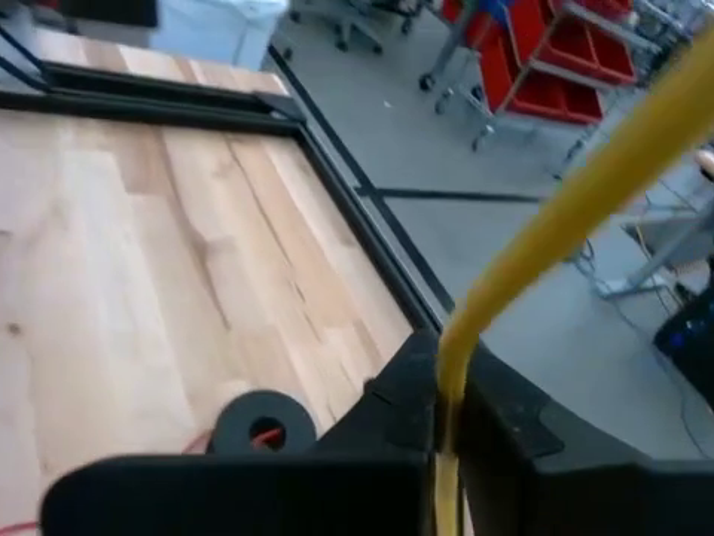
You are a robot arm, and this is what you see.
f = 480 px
**distance camera point (150,447)
(Unit: metres)**
0.32 m

**distance camera point (476,107)
(Unit: metres)**
3.15 m

**distance camera point (451,152)
(Unit: metres)**
2.77 m

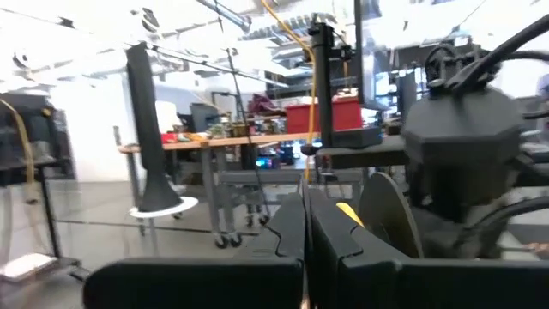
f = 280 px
**distance camera point (439,245)
(Unit: metres)**
0.13 m

**distance camera point (250,209)
(Unit: metres)**
2.97 m

**distance camera point (99,238)
(Unit: metres)**
2.94 m

